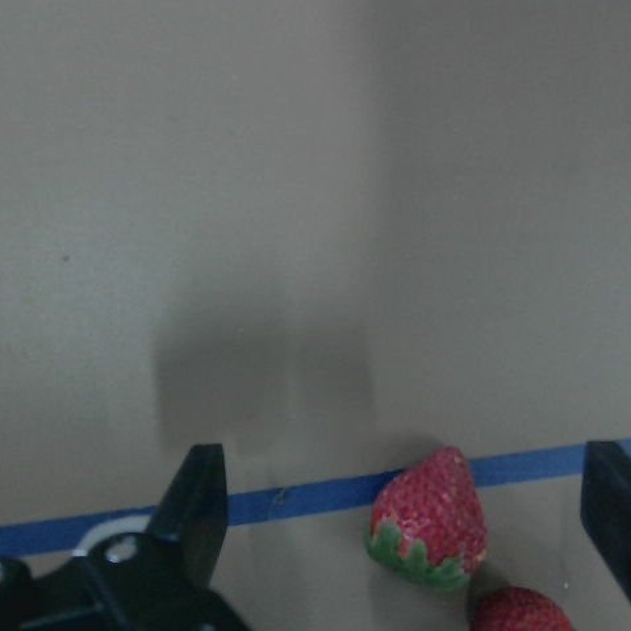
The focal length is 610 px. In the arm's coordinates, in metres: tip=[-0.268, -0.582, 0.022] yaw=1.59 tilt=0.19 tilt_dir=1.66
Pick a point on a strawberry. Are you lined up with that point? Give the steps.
Strawberry: pixel (425, 533)
Going straight down, the gripper lands at: (389, 437)
Gap right in the image ≈ 0.003 m
Gap up in the image ≈ -0.015 m
Image right, in the arm's axes = (cos(yaw), sin(yaw)) = (cos(1.59), sin(1.59)) = (-0.019, 1.000)
Image up, in the arm's axes = (-sin(yaw), cos(yaw)) = (-1.000, -0.019)
Move = gap right · image right + gap up · image up = 0.003 · (-0.019, 1.000) + (-0.015) · (-1.000, -0.019) = (0.015, 0.003) m
Goal = tip + move = (-0.268, -0.582) + (0.015, 0.003) = (-0.253, -0.579) m
Distance to move = √(0.015² + 0.003²) = 0.015 m
Lined up (within 0.02 m)? 0.015 < 0.02, so yes
